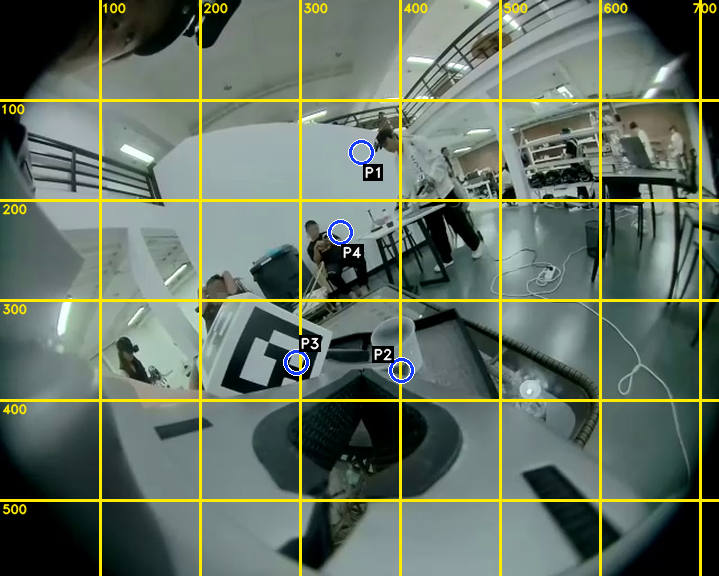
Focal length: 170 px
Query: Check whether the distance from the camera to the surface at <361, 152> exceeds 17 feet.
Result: no
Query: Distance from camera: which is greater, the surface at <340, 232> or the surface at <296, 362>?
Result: the surface at <340, 232>
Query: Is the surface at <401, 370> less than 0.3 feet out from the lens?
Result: no
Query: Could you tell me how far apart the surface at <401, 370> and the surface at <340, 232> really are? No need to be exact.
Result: 8 feet
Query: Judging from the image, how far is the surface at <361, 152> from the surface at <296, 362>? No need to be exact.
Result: 10 feet
